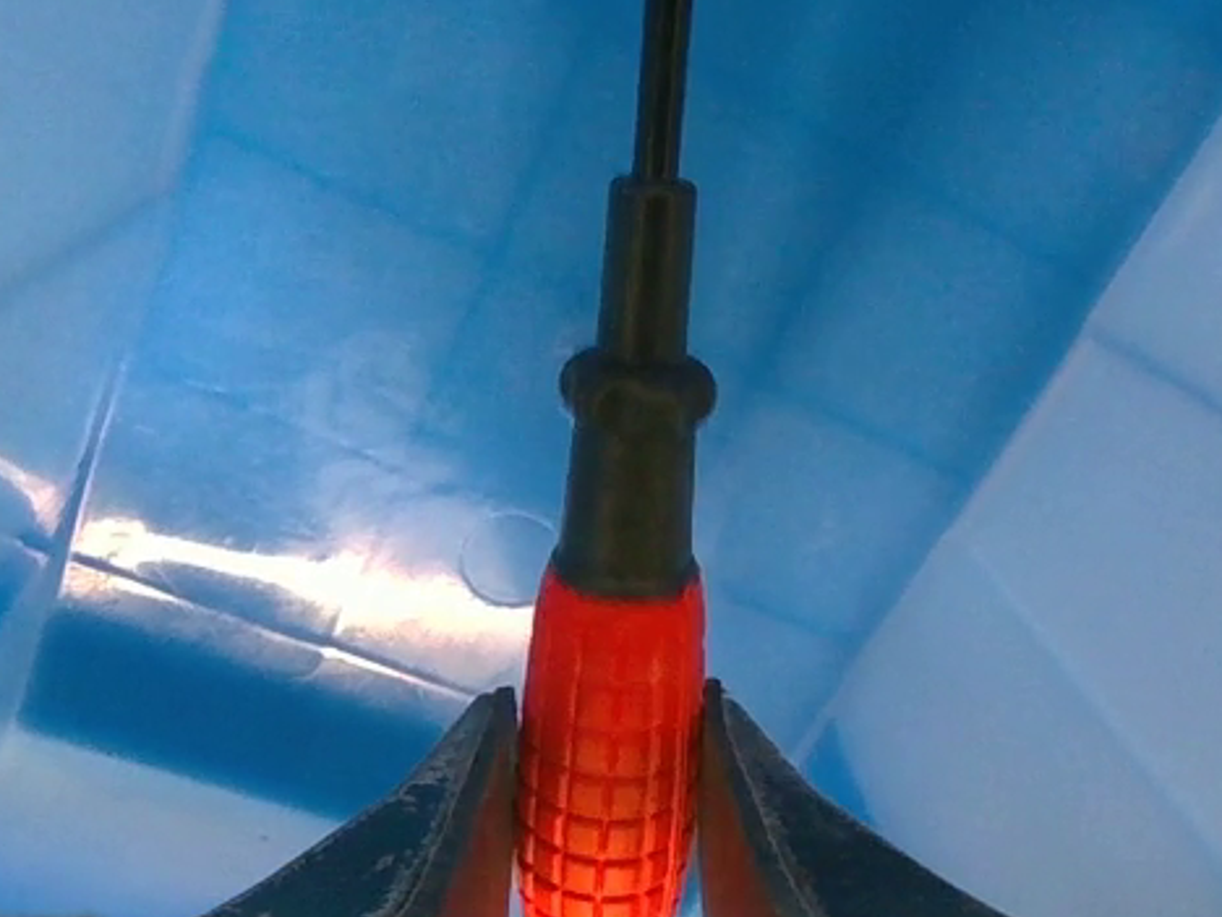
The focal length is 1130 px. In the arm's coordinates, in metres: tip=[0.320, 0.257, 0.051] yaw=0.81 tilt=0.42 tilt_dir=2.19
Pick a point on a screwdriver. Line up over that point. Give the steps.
Screwdriver: at (612, 675)
Where the gripper would land: (606, 723)
Offset right in the image ~ 0.000 m
Offset up in the image ~ 0.018 m
Image right, in the arm's axes = (cos(yaw), sin(yaw)) = (cos(0.81), sin(0.81)) = (0.689, 0.724)
Image up, in the arm's axes = (-sin(yaw), cos(yaw)) = (-0.724, 0.689)
Move = offset right * image right + offset up * image up = 0.000 * (0.689, 0.724) + 0.018 * (-0.724, 0.689) = (-0.013, 0.012) m
Target = tip + move = (0.320, 0.257) + (-0.013, 0.012) = (0.307, 0.269) m
Distance to move = sqrt((-0.013)**2 + 0.012**2) = 0.018 m
Lined up to begin with (within 0.02 m)? 0.018 < 0.02, so yes
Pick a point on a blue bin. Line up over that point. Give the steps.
Blue bin: at (1035, 346)
Where the gripper would land: (606, 723)
Offset right in the image ~ 0.069 m
Offset up in the image ~ 0.039 m
Image right, in the arm's axes = (cos(yaw), sin(yaw)) = (cos(0.81), sin(0.81)) = (0.689, 0.724)
Image up, in the arm's axes = (-sin(yaw), cos(yaw)) = (-0.724, 0.689)
Move = offset right * image right + offset up * image up = 0.069 * (0.689, 0.724) + 0.039 * (-0.724, 0.689) = (0.019, 0.077) m
Target = tip + move = (0.320, 0.257) + (0.019, 0.077) = (0.339, 0.334) m
Distance to move = sqrt(0.019**2 + 0.077**2) = 0.079 m
Lined up to begin with (within 0.02 m)? 0.079 >= 0.02, so no
